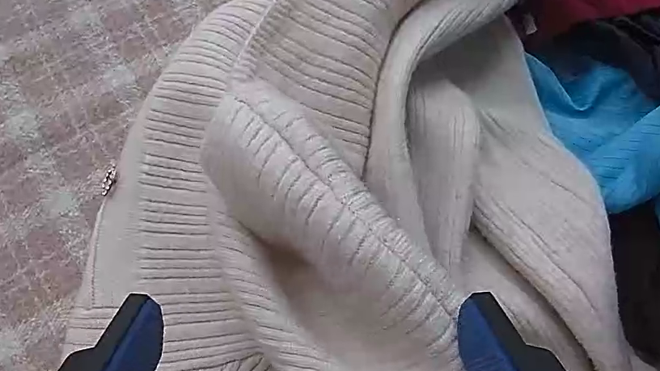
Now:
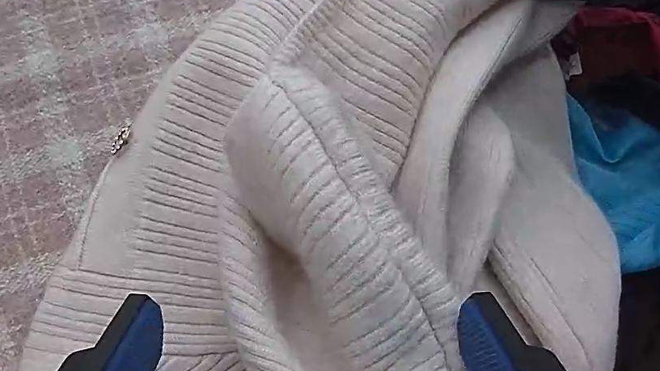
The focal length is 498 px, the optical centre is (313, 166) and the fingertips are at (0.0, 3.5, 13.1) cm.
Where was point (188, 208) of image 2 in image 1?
[183, 231]
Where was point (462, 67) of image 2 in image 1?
[411, 51]
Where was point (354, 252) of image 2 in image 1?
[335, 233]
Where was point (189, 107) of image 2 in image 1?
[166, 137]
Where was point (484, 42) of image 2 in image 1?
[431, 23]
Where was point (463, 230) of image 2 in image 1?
[441, 200]
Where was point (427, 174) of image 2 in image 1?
[392, 159]
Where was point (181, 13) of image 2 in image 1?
[143, 51]
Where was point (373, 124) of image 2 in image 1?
[331, 123]
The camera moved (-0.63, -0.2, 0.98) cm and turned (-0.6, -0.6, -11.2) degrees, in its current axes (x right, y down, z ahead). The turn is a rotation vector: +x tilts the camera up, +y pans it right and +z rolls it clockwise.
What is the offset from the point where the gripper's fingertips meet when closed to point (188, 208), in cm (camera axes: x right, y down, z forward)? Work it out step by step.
Same point in image 1: (183, 231)
Lens distortion: too large to triangulate
Depth ~ 14.9 cm
Right of the camera = (x - centre x) * depth / focal length = (188 - 313) * 14.9 / 498 = -3.7 cm
Down from the camera = (y - centre y) * depth / focal length = (208 - 166) * 14.9 / 498 = 1.3 cm
Offset = (right, down, depth) - fingertips = (-3.7, 1.3, 14.9) - (0.0, 3.5, 13.1) = (-3.7, -2.2, 1.8) cm
Between the fingers? no
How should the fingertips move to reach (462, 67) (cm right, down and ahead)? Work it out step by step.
Same point in image 1: (411, 51)
Lens distortion: too large to triangulate
Depth ~ 15.8 cm
Right of the camera ~ 5.0 cm
Down from the camera ~ -3.3 cm
Offset = (right, down, depth) - fingertips = (5.0, -3.3, 15.8) - (0.0, 3.5, 13.1) = (5.0, -6.8, 2.7) cm
Between the fingers? no
